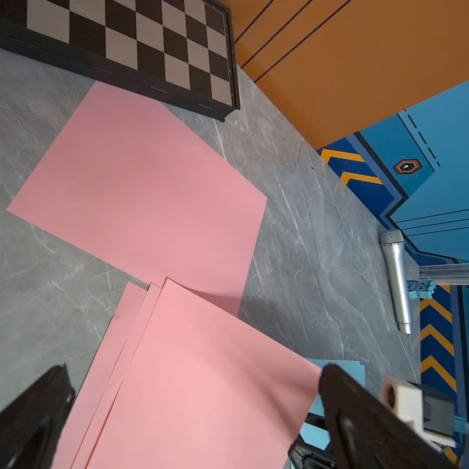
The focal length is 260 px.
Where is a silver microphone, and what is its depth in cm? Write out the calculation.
Location: (391, 240)
Opposite edges: (391, 230), (402, 332)
Apparent size = sqrt((402 - 391)^2 + (332 - 230)^2) = 103 px
Physical size ≈ 23.4 cm
Distance from the camera = focal length * physical size / apparent size = 260 * 23.4 / 103 = 59.1 cm
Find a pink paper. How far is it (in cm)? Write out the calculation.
Location: (130, 188)
Opposite edges: (54, 141), (254, 245)
Apparent size = sqrt((254 - 54)^2 + (245 - 141)^2) = 225 px
Physical size ≈ 29.3 cm
Distance from the camera = focal length * physical size / apparent size = 260 * 29.3 / 225 = 33.9 cm
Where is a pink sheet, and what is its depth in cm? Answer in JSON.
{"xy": [130, 303], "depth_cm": 29.0}
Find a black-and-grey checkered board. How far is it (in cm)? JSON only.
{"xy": [167, 38], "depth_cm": 32.8}
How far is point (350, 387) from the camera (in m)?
0.084
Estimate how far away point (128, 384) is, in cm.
27.5
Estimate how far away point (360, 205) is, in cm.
63.7
